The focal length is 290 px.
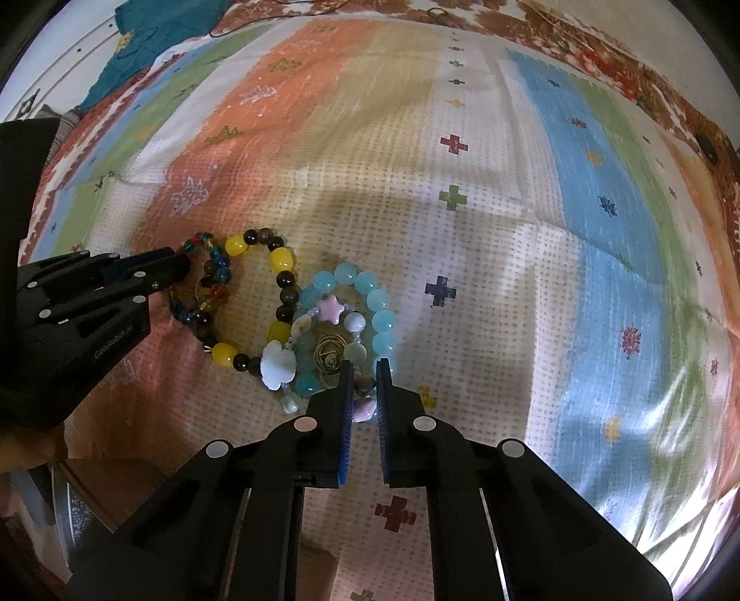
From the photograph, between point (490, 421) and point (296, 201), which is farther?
point (296, 201)

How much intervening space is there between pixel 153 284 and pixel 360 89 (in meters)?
0.226

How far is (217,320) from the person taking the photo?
5.64 inches

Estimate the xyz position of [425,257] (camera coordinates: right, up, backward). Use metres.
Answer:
(0.029, 0.024, -0.146)

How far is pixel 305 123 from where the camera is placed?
7.37 inches

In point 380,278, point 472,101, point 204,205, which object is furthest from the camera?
point 472,101

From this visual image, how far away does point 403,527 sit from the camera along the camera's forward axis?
0.102m

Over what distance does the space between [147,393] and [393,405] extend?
0.148m

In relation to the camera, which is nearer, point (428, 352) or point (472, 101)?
point (428, 352)

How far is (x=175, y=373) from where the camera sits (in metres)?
0.132

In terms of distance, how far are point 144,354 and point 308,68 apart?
0.305m

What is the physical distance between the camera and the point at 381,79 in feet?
0.684

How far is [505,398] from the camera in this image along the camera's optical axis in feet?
0.392

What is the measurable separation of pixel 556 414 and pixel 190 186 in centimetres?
28.4

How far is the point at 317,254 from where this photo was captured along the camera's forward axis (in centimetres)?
15.1

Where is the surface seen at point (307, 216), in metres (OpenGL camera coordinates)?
(-0.036, 0.050, -0.158)

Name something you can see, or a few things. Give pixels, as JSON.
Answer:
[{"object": "aqua bracelet", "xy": [370, 296]}]

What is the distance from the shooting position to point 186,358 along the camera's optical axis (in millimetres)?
135
